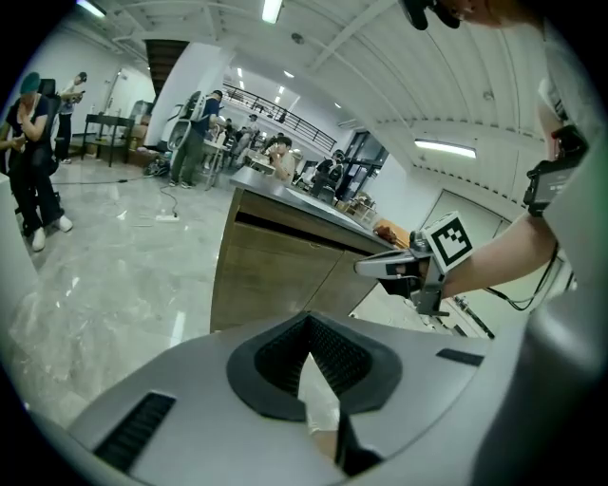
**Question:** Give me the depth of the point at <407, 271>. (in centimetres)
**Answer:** Approx. 19.5 centimetres

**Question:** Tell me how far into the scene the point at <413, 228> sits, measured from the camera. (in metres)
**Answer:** Approx. 3.472 metres

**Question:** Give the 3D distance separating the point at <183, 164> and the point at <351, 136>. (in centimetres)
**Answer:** Approx. 722.8 centimetres

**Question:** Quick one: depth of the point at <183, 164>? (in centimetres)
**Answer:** Approx. 164.4 centimetres

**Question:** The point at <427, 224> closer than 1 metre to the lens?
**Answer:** No

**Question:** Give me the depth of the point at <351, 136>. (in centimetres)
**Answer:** Approx. 606.8 centimetres

